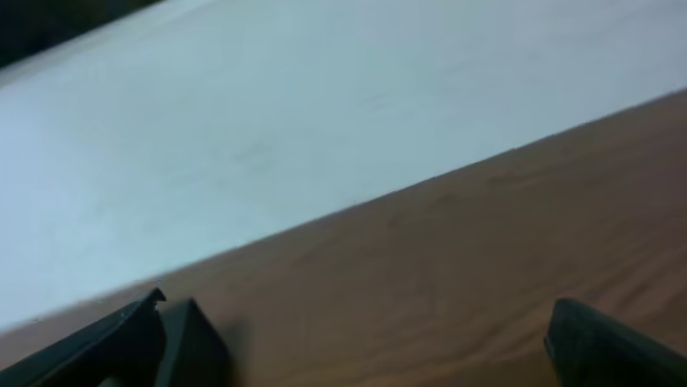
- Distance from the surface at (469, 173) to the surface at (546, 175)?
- It comes to 11.3 cm.
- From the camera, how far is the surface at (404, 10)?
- The camera is 52.8 cm from the surface at (404, 10).
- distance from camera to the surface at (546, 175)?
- Roughly 52.5 cm.
